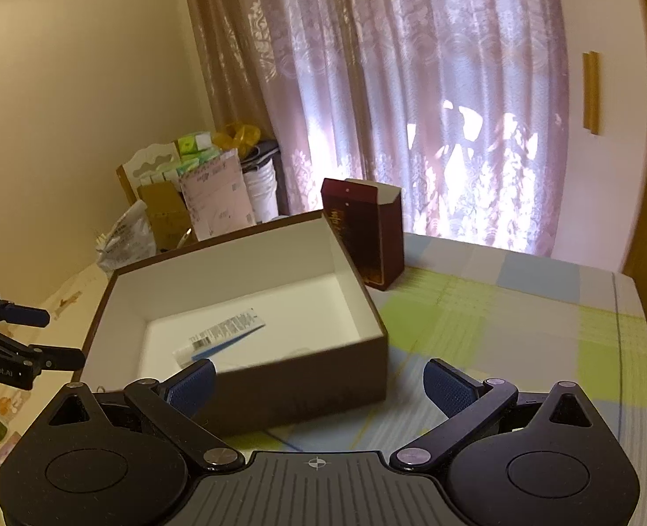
Q: Of pixel column 427, row 349 and pixel column 217, row 255, which has the smaller depth?
A: Pixel column 427, row 349
Q: which one is more distant pixel column 39, row 225 or pixel column 166, row 36
A: Pixel column 166, row 36
Q: How much farther into the scene does pixel column 366, row 158 lie than pixel column 477, row 294?
A: Approx. 972 mm
